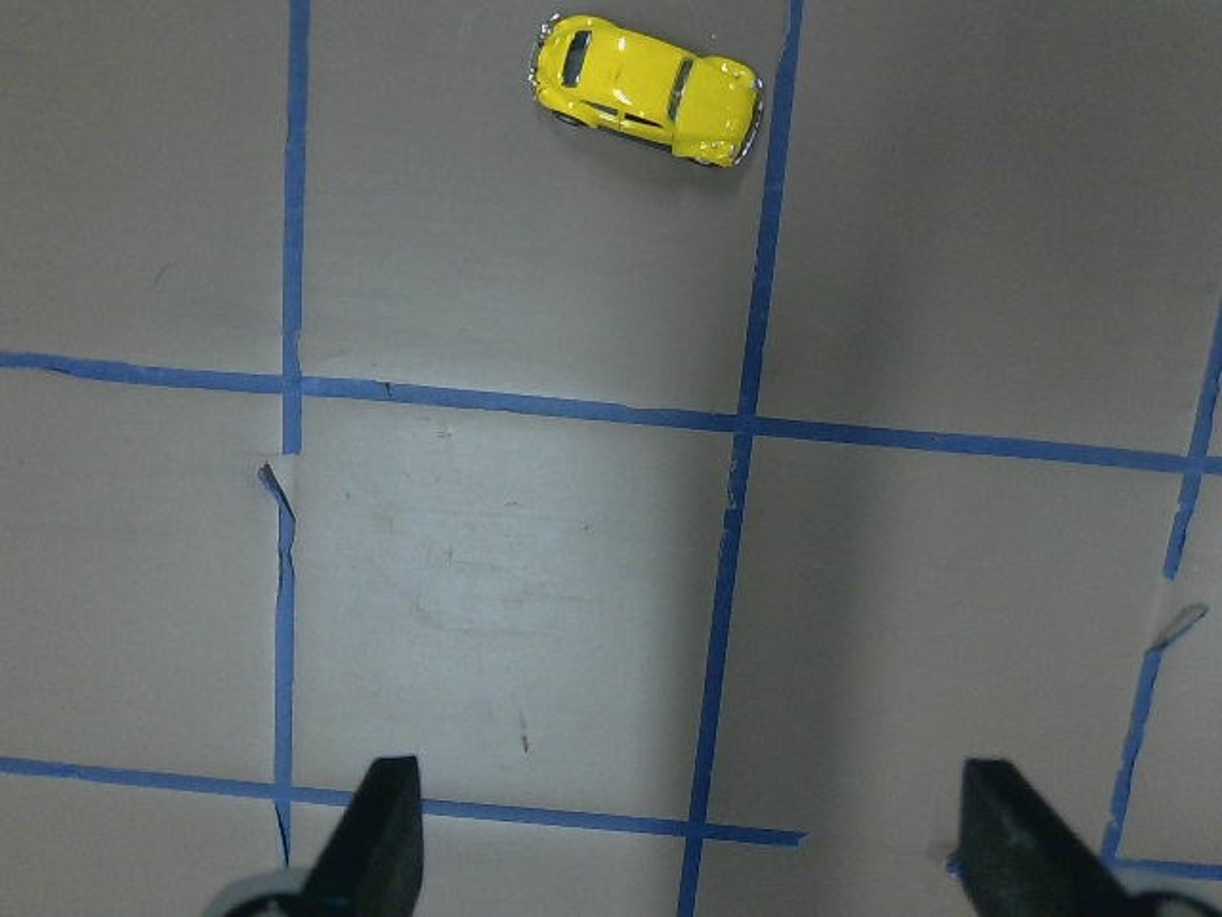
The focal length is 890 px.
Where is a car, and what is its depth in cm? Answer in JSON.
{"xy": [600, 75], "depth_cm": 41.1}
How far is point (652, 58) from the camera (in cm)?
41.0
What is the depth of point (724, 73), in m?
0.417
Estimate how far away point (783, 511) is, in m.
0.481
